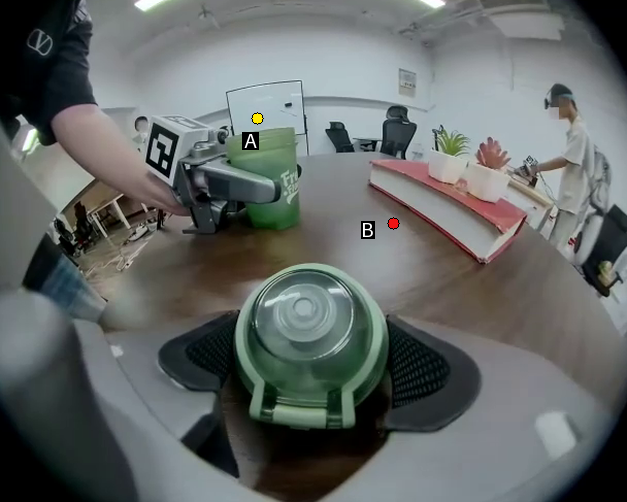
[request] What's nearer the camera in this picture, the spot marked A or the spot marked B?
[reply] The spot marked B, it seems.
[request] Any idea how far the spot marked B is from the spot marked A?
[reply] Around 2.972 m.
